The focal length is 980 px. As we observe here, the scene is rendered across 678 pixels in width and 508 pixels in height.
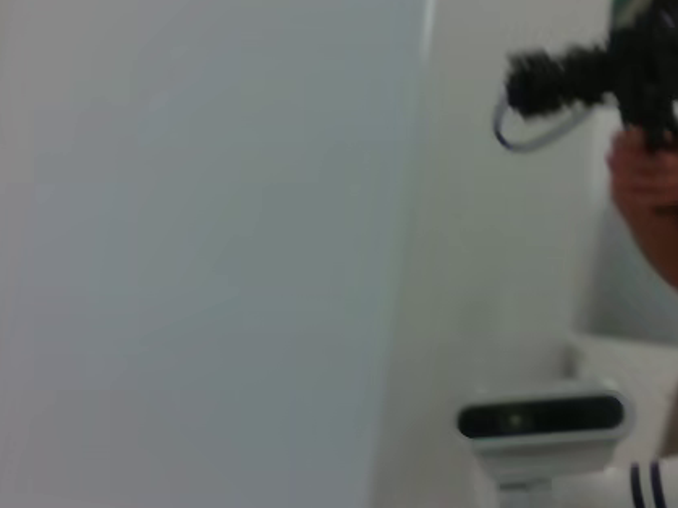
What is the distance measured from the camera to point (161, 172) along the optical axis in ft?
2.909

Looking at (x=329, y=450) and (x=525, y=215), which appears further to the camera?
(x=525, y=215)

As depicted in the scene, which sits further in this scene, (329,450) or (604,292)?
(604,292)

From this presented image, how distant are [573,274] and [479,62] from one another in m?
0.438

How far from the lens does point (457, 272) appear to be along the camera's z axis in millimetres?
1835

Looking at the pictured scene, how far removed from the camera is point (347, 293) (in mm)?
883

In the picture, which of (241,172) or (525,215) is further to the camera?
(525,215)

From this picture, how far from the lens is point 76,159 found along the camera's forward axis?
2.910 ft

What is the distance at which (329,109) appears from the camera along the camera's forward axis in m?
0.889

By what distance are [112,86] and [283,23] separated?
0.540ft

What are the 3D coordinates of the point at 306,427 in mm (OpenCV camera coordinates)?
(-29, 156, 882)

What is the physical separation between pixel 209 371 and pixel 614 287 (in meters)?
1.403

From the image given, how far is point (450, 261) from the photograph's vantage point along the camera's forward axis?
183.7 centimetres

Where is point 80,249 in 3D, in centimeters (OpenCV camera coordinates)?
(-23.2, -0.4, 88.4)

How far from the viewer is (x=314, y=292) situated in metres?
0.882

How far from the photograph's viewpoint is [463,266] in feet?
6.033

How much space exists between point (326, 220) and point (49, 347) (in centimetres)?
27.2

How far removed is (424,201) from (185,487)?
41.78 inches

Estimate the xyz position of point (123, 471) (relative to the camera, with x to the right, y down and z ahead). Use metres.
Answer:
(-0.193, 0.195, 0.884)

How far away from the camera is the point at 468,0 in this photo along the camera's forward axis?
1.886 meters

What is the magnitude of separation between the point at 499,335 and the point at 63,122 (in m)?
1.107
